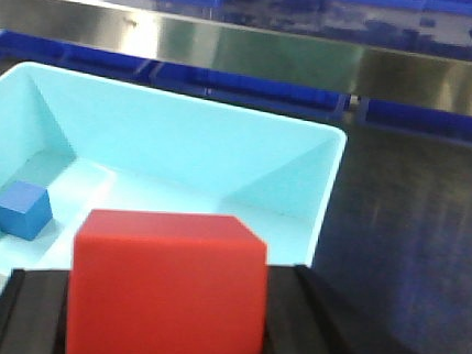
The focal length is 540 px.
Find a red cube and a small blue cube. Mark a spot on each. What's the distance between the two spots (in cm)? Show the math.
Red cube: at (167, 318), depth ≈ 9.5 cm
Small blue cube: at (22, 211), depth ≈ 46.6 cm
Difference across the image ≈ 11.7 cm
Depth difference = 46.6 - 9.5 = 37.1 cm
Total distance = √(difference across the image² + depth difference²) = √(11.7² + 37.1²) = 38.9 cm
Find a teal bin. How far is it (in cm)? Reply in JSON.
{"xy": [289, 146], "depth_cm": 46.8}
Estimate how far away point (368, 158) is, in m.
0.589
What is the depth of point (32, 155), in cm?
58.0
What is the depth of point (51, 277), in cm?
10.5
